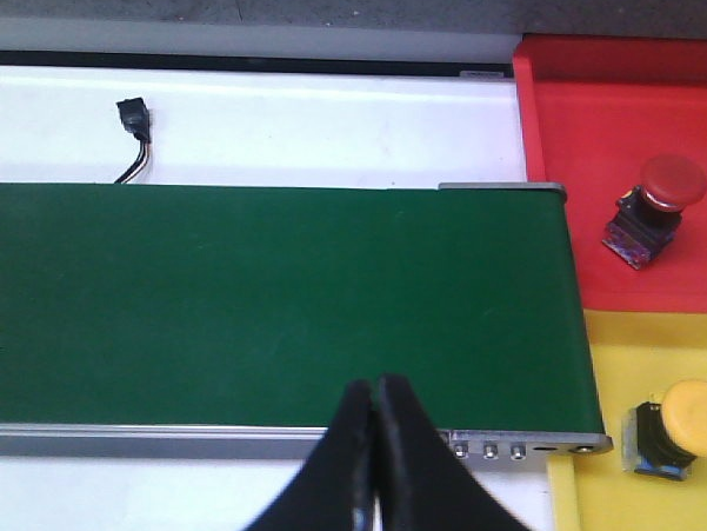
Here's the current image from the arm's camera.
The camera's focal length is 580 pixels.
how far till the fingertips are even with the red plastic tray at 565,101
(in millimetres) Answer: I'd say 408 mm.
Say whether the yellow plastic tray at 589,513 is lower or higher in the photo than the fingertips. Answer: In the photo, the yellow plastic tray at 589,513 appears lower than the fingertips.
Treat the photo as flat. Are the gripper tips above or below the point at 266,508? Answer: The gripper tips appear above the point at 266,508 in the photo.
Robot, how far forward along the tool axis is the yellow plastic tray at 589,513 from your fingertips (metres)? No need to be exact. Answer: Roughly 0.16 m ahead of the tips.
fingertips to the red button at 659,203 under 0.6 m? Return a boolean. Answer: True
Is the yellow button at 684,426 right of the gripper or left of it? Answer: For the yellow button at 684,426, it's right.
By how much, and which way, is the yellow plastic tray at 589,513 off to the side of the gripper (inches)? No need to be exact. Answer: Estimate: 5 in to the right.
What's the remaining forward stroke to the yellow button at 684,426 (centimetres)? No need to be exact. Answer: About 14 cm.
